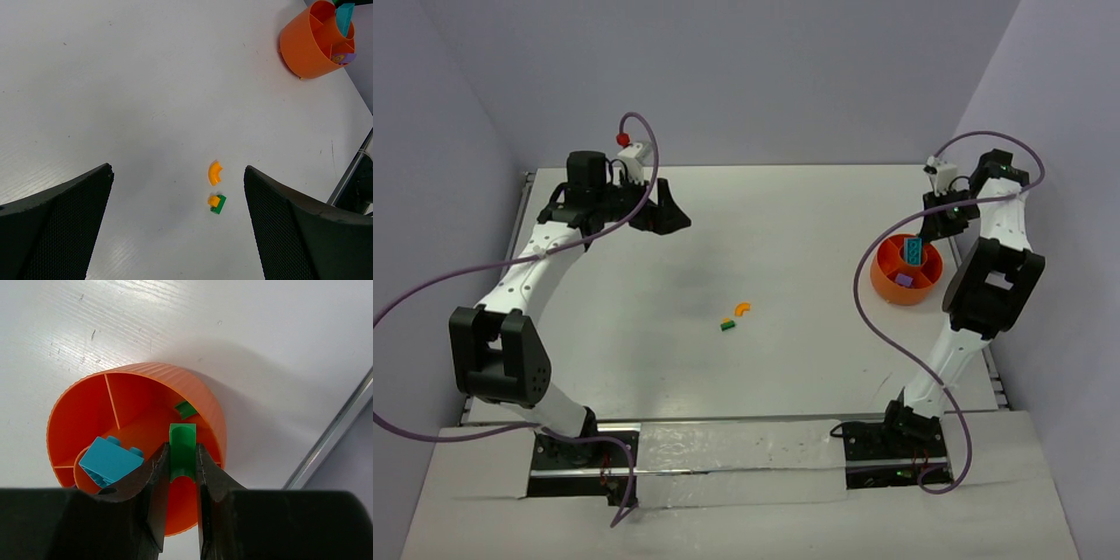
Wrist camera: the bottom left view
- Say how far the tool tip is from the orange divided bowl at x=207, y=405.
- 4.3 centimeters
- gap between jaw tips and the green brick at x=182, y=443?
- 0.9 centimeters
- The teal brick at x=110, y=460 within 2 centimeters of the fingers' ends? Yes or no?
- no
